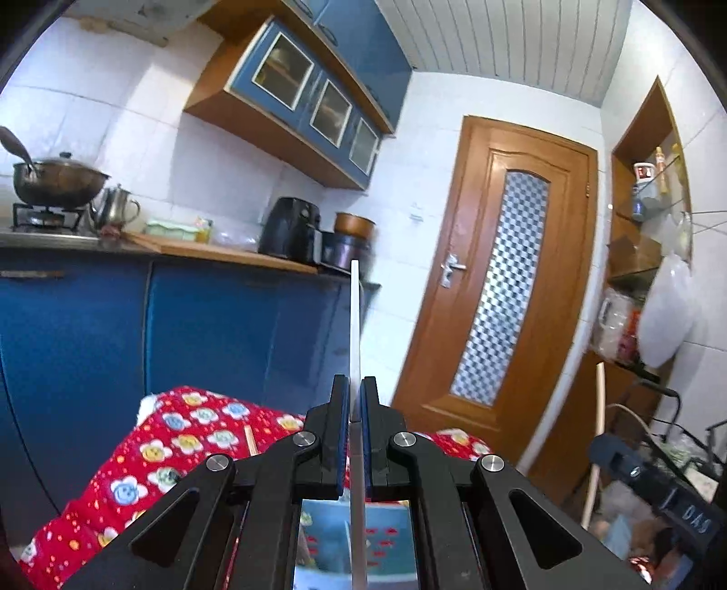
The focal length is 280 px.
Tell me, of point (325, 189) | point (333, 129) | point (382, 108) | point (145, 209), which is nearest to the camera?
point (145, 209)

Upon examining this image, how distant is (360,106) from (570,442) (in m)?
1.94

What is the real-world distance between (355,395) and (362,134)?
1587 mm

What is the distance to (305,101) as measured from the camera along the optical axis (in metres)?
0.91

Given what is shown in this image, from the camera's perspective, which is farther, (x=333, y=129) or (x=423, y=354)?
(x=423, y=354)

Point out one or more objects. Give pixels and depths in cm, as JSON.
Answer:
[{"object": "wooden door", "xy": [500, 295], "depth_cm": 132.1}, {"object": "light blue utensil box", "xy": [386, 540], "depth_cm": 17.1}]

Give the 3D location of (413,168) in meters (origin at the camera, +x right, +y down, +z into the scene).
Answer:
(0.334, -0.849, 1.491)

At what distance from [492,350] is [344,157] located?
1.26 m

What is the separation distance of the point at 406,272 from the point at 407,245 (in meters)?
0.15

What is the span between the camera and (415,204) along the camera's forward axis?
149.9 cm

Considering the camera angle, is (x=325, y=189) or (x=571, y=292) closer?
(x=571, y=292)

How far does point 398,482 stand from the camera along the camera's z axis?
6.7 centimetres

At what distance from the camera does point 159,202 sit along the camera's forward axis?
0.82 meters

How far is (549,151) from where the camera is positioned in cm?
113.6

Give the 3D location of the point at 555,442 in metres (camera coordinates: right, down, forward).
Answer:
(0.960, 0.640, 1.003)

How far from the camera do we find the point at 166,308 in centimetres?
53.7

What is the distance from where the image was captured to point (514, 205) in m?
1.26

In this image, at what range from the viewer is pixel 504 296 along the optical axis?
1313mm
